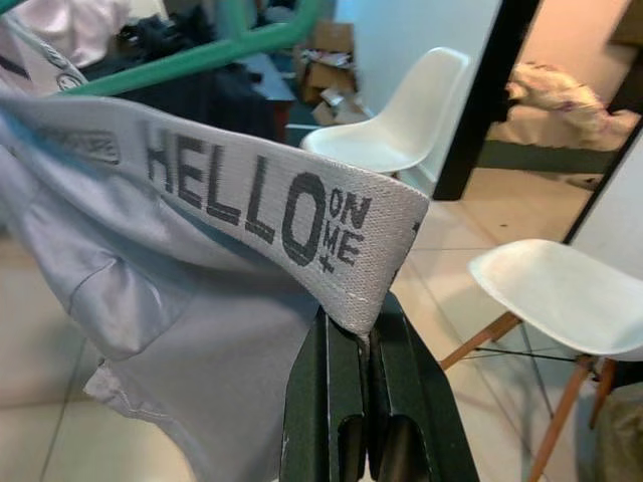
| the point at (565, 298) depth (from camera) | 86.2 centimeters. |
| farther of the point at (228, 93) and the point at (231, 179) | The point at (228, 93). |
| the point at (320, 340) range from camera | 7.7 centimeters. |
